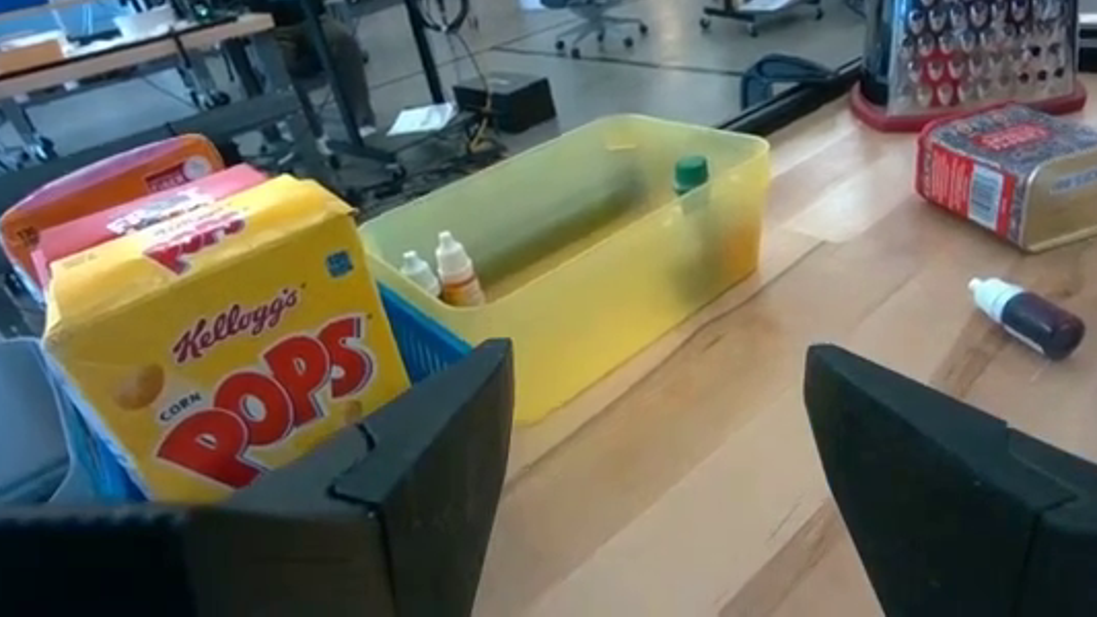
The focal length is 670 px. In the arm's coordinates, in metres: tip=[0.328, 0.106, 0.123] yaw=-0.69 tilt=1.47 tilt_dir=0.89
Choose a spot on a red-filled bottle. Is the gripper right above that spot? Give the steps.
Red-filled bottle: pixel (1032, 317)
Going straight down, the gripper lands: below the picture
Gap right in the picture ≈ 0.153 m
Gap up in the picture ≈ 0.137 m
Picture right, in the arm's axes = (cos(yaw), sin(yaw)) = (cos(-0.69), sin(-0.69)) = (0.771, -0.637)
Picture up, in the arm's axes = (-sin(yaw), cos(yaw)) = (0.637, 0.771)
Move = gap right × picture right + gap up × picture up = 0.153 × (0.771, -0.637) + 0.137 × (0.637, 0.771) = (0.205, 0.008) m
Target = tip + move = (0.328, 0.106) + (0.205, 0.008) = (0.533, 0.114) m
Length of the move = √(0.205² + 0.008²) = 0.205 m
Lined up (within 0.02 m)? 0.205 ≥ 0.02, so no
